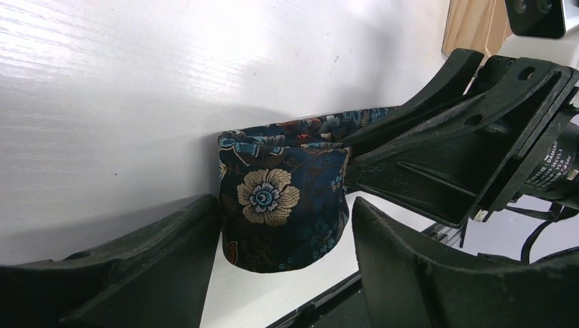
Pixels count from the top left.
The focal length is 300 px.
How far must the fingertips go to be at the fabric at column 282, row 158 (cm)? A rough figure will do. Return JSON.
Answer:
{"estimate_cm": 4}
